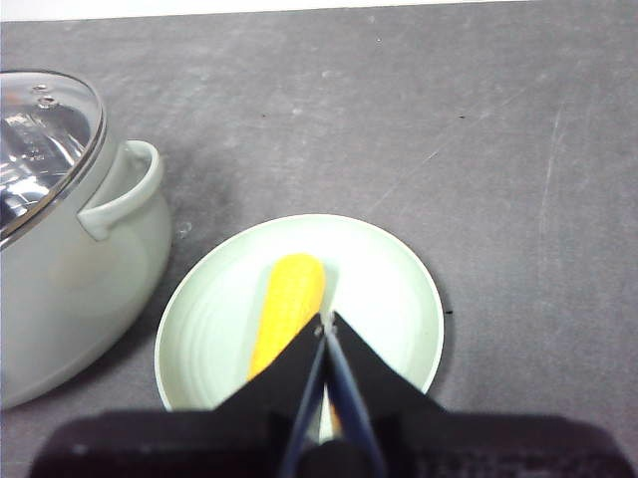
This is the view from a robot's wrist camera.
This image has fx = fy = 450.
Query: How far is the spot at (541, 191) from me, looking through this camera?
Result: around 400 mm
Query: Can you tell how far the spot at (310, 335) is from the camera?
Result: around 111 mm
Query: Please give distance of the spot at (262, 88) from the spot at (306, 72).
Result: around 63 mm
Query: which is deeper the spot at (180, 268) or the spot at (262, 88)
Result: the spot at (262, 88)
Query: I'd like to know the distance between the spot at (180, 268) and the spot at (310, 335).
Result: around 312 mm
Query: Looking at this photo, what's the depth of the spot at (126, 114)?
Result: around 584 mm
